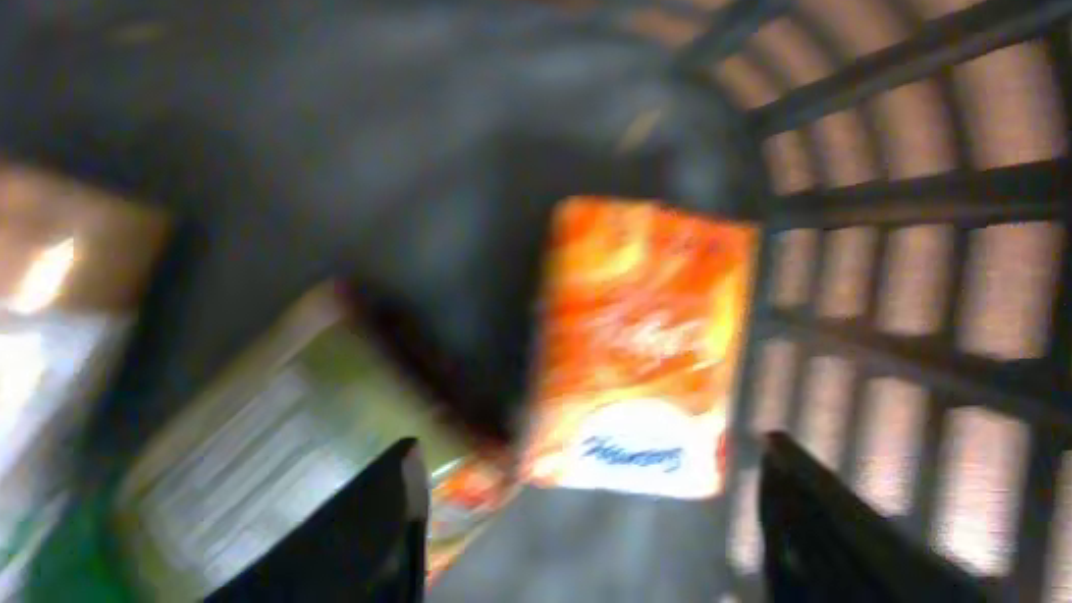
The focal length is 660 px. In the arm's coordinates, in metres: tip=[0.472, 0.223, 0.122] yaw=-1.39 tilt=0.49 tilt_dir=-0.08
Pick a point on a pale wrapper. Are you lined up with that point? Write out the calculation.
Pale wrapper: at (27, 359)
Spot straight below the gripper: (552, 373)
Gap right in the picture ≈ -0.112 m
Gap up in the picture ≈ 0.007 m
Picture right, in the arm's axes = (cos(yaw), sin(yaw)) = (cos(-1.39), sin(-1.39)) = (0.180, -0.984)
Picture up, in the arm's axes = (-sin(yaw), cos(yaw)) = (0.984, 0.180)
Move = gap right · picture right + gap up · picture up = -0.112 · (0.180, -0.984) + 0.007 · (0.984, 0.180) = (-0.013, 0.111) m
Goal = tip + move = (0.472, 0.223) + (-0.013, 0.111) = (0.459, 0.334) m
Distance to move = √((-0.013)² + 0.111²) = 0.112 m
Lined up (within 0.02 m)? 0.112 ≥ 0.02, so no
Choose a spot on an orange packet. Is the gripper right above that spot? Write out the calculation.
Orange packet: at (636, 349)
Spot straight below the gripper: (552, 373)
Gap right in the picture ≈ 0.021 m
Gap up in the picture ≈ 0.006 m
Picture right, in the arm's axes = (cos(yaw), sin(yaw)) = (cos(-1.39), sin(-1.39)) = (0.180, -0.984)
Picture up, in the arm's axes = (-sin(yaw), cos(yaw)) = (0.984, 0.180)
Move = gap right · picture right + gap up · picture up = 0.021 · (0.180, -0.984) + 0.006 · (0.984, 0.180) = (0.010, -0.020) m
Goal = tip + move = (0.472, 0.223) + (0.010, -0.020) = (0.482, 0.203) m
Distance to move = √(0.010² + (-0.020)²) = 0.022 m
Lined up (within 0.02 m)? 0.022 ≥ 0.02, so no
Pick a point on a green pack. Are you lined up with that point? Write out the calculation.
Green pack: at (249, 461)
Spot straight below the gripper: (552, 373)
Gap right in the picture ≈ -0.058 m
Gap up in the picture ≈ -0.008 m
Picture right, in the arm's axes = (cos(yaw), sin(yaw)) = (cos(-1.39), sin(-1.39)) = (0.180, -0.984)
Picture up, in the arm's axes = (-sin(yaw), cos(yaw)) = (0.984, 0.180)
Move = gap right · picture right + gap up · picture up = -0.058 · (0.180, -0.984) + (-0.008) · (0.984, 0.180) = (-0.018, 0.056) m
Goal = tip + move = (0.472, 0.223) + (-0.018, 0.056) = (0.454, 0.279) m
Distance to move = √((-0.018)² + 0.056²) = 0.059 m
Lined up (within 0.02 m)? 0.059 ≥ 0.02, so no
